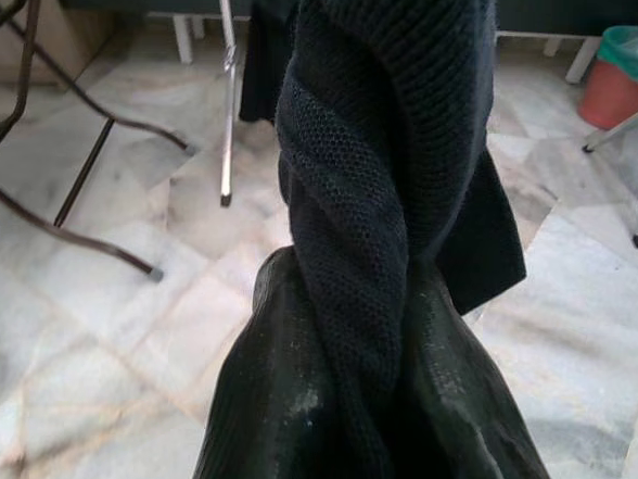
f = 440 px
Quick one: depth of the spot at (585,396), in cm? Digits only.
81.6

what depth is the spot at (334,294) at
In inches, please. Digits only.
2.3

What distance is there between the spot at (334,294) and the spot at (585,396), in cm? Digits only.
95.0

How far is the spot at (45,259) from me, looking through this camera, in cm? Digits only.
92.3

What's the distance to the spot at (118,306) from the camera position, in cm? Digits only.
86.1

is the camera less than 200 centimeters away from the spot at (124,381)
yes

